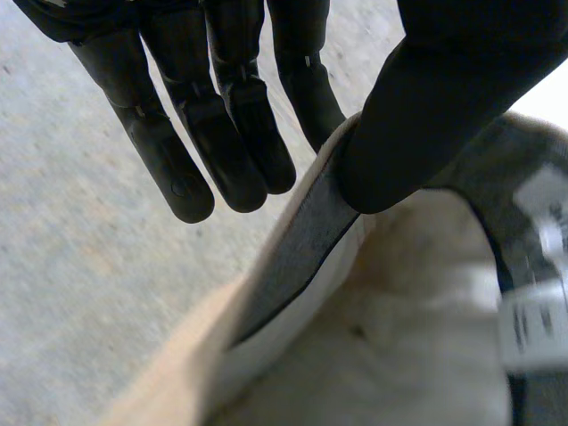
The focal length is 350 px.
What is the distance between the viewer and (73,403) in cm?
36.4

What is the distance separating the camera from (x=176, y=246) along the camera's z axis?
422mm

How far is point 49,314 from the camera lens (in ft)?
1.207

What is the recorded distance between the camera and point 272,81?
0.502 metres

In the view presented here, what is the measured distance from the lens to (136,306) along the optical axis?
39.8 cm

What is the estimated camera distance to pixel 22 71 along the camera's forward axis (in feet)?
1.288

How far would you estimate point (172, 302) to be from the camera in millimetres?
412

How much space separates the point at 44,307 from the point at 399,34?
652mm

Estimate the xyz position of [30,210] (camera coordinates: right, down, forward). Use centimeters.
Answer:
(-27.4, -0.2, 37.6)

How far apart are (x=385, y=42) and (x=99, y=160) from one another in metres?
0.480

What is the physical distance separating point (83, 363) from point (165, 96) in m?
0.323

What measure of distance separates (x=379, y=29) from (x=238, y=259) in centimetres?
44.7

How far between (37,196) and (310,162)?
0.336 meters

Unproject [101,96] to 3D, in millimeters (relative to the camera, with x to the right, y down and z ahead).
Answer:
(-218, -139, 417)

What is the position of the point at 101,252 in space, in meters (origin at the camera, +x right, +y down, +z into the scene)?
(-0.206, 0.045, 0.394)

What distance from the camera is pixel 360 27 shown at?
57.0 cm

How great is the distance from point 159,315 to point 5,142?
25.3 centimetres

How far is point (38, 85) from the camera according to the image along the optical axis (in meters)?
0.396
